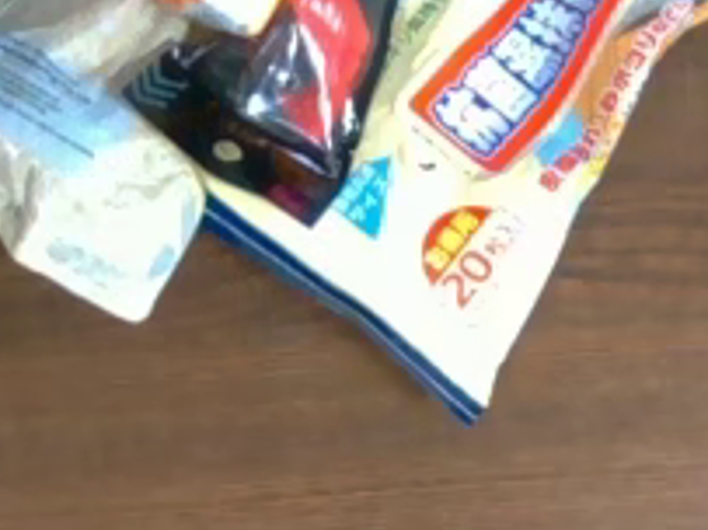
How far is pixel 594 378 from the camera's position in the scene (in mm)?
417

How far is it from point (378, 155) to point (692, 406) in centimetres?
14.9

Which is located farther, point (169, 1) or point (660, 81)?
point (660, 81)

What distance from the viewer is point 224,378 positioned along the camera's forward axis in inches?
15.91

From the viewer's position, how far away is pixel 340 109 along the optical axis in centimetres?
39.4

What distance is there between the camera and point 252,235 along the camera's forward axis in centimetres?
39.8

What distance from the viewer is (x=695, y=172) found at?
44.0 cm

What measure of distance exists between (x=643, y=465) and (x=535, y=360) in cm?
5.5

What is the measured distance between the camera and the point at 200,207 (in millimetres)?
412

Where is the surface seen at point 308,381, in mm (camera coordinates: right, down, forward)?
(-16, 42, 407)

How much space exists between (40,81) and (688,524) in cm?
27.6

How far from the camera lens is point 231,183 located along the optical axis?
0.397 metres

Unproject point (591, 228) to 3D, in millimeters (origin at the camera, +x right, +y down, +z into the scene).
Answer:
(89, -13, 430)

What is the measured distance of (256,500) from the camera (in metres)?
0.395

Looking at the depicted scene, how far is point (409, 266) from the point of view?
15.48 inches

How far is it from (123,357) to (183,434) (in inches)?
1.37

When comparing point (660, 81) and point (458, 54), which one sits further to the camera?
point (660, 81)

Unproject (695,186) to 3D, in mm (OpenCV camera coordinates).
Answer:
(130, -29, 439)

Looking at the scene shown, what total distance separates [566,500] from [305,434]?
98mm

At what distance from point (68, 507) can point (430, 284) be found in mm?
148

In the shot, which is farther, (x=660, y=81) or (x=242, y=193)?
(x=660, y=81)
